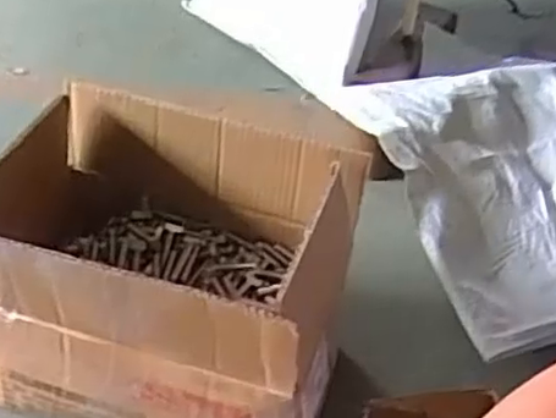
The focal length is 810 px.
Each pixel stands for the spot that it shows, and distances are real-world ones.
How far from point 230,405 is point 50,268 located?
0.203 metres

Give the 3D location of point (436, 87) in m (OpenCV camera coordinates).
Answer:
(0.239, -0.183, 1.228)

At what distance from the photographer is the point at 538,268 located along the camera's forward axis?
1029 millimetres

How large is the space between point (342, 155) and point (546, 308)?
1.170ft

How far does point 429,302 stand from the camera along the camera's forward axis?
102.3cm

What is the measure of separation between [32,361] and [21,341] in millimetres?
25

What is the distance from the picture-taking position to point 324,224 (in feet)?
2.431

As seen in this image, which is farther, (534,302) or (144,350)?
(534,302)

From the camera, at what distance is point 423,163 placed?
1079 millimetres

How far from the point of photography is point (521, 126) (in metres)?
1.204

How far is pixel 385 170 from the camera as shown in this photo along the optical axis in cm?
118.0

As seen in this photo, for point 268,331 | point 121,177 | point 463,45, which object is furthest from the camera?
point 463,45

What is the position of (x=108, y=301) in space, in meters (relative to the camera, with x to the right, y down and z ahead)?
(-0.145, 0.079, 0.695)

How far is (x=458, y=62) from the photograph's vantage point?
1.481m

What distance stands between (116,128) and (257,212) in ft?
0.580

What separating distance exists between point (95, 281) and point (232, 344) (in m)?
0.126

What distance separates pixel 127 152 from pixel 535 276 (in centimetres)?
52.5

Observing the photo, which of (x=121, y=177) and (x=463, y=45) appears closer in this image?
(x=121, y=177)

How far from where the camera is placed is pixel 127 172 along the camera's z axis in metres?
0.922

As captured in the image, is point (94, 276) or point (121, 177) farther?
point (121, 177)

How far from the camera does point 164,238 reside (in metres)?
0.905

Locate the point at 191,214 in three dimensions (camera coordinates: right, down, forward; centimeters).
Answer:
(-10.1, 0.6, 94.7)

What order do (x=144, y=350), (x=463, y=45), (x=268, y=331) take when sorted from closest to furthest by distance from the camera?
(x=268, y=331), (x=144, y=350), (x=463, y=45)
